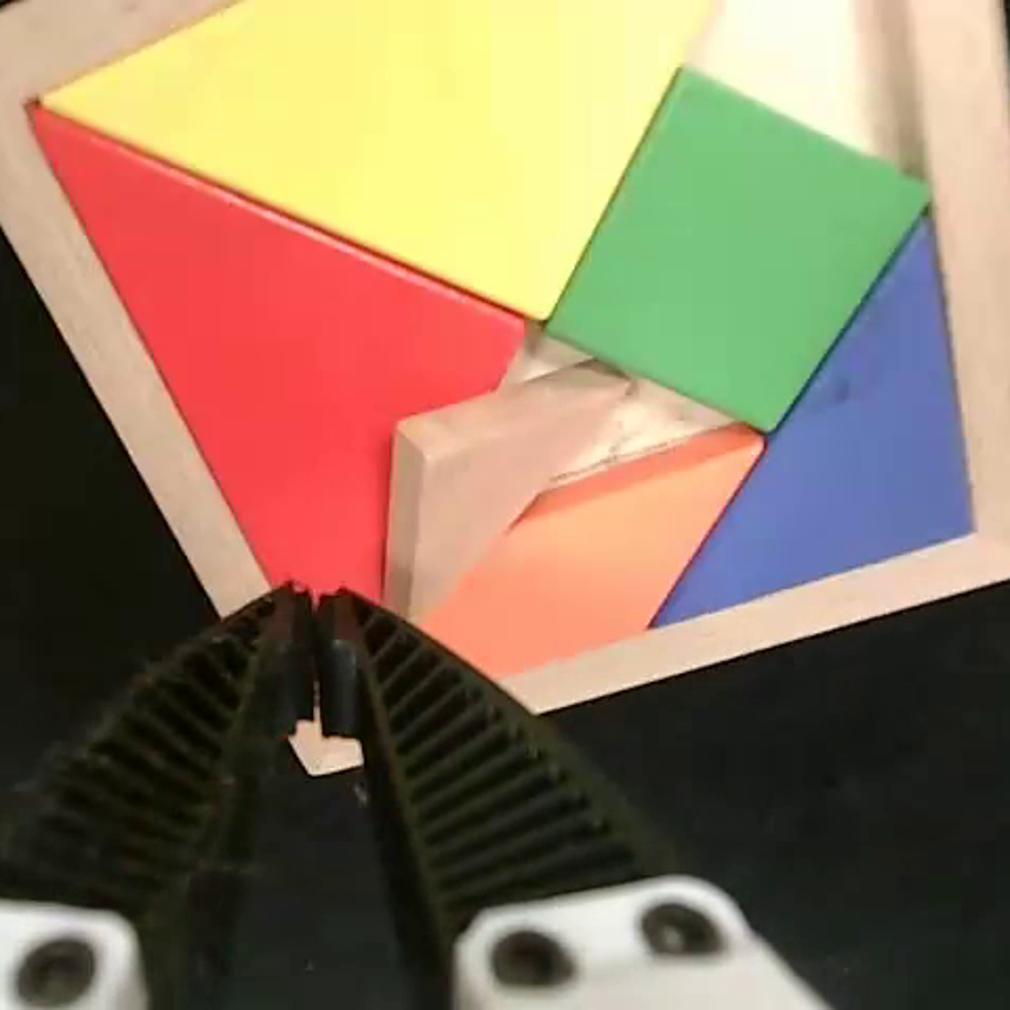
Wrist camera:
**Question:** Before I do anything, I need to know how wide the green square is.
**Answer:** Best guess: 1.4 inches.

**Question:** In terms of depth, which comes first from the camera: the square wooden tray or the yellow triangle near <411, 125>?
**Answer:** The nearer one is the yellow triangle.

